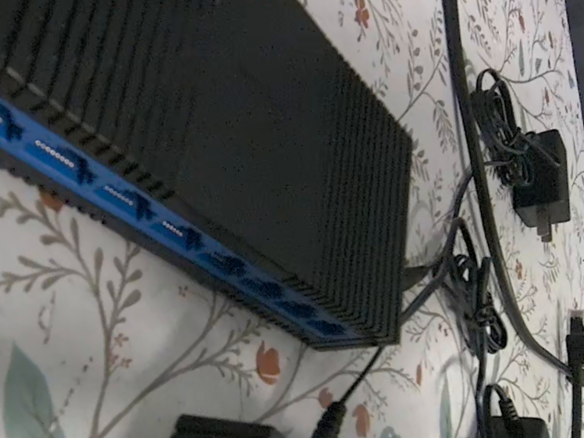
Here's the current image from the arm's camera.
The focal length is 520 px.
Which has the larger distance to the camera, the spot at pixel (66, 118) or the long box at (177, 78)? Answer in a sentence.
Of the two, the spot at pixel (66, 118) and the long box at (177, 78), the farther is the long box at (177, 78).
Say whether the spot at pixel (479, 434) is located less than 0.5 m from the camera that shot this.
Yes
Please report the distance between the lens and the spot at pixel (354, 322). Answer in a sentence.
The spot at pixel (354, 322) appears at a camera distance of 0.142 m.
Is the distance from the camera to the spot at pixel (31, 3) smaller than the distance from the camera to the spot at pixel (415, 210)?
Yes
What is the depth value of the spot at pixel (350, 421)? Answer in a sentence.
From where the picture was taken, the spot at pixel (350, 421) is about 0.180 m away.
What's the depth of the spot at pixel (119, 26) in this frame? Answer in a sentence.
The estimated depth of the spot at pixel (119, 26) from the camera is 0.091 m.
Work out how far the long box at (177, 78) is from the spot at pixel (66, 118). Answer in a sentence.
The long box at (177, 78) and the spot at pixel (66, 118) are 0.027 m apart.
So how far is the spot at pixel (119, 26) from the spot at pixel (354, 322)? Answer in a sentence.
In the real scene, the spot at pixel (119, 26) and the spot at pixel (354, 322) are separated by 0.088 m, point to point.
